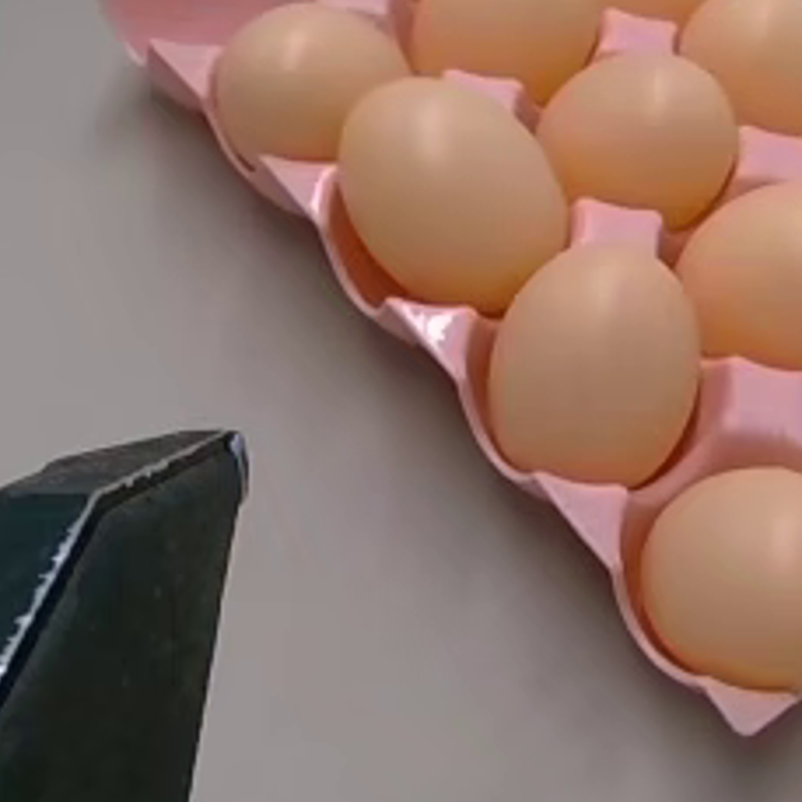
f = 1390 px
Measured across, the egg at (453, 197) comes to 48 millimeters.
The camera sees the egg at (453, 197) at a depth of 263 millimeters.
